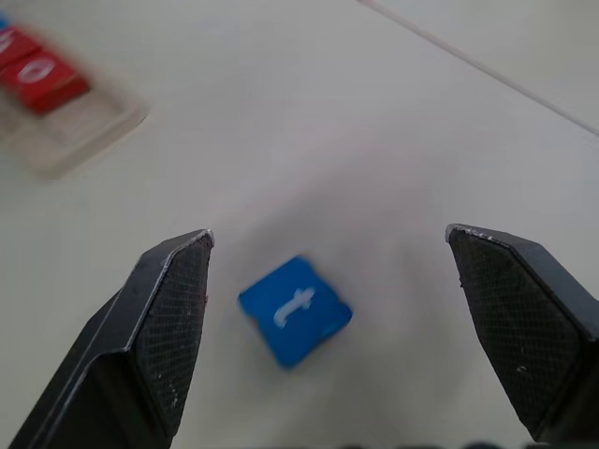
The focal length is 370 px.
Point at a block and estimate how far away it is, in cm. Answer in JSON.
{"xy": [296, 309], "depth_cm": 12.7}
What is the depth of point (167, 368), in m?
0.067
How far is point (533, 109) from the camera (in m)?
0.202
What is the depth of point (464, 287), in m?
0.097
